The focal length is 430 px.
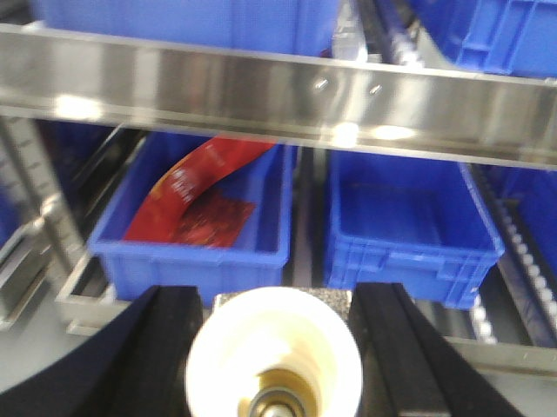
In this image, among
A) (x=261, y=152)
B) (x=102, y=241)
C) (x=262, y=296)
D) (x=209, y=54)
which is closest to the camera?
(x=262, y=296)

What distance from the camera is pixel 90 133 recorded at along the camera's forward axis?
1001mm

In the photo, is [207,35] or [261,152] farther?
[261,152]

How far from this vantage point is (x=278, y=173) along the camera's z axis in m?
1.117

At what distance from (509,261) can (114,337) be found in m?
1.134

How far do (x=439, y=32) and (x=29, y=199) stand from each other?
0.765 meters

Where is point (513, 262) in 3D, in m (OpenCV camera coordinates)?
(0.587, 0.179, 1.024)

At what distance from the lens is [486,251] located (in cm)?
83.7

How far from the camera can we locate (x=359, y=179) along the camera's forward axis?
119.8 cm

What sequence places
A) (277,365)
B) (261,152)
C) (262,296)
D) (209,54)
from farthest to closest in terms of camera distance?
(261,152)
(209,54)
(262,296)
(277,365)

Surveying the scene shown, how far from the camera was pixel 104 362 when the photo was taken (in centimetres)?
7.7

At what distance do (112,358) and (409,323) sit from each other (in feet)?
0.203

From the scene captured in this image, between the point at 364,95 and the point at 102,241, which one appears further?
the point at 102,241

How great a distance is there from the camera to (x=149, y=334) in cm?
9.1

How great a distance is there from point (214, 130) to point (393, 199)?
0.765 meters

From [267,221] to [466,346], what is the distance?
1.634ft

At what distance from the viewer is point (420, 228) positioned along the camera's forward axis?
108.9cm

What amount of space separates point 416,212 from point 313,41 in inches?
30.13

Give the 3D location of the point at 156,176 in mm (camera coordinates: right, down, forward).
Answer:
(-265, -28, 1016)

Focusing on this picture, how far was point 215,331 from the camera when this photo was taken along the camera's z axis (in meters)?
0.103

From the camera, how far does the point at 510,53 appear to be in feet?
1.757

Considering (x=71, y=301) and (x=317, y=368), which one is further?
(x=71, y=301)

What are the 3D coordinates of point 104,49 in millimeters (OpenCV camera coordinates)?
(-176, -152, 465)
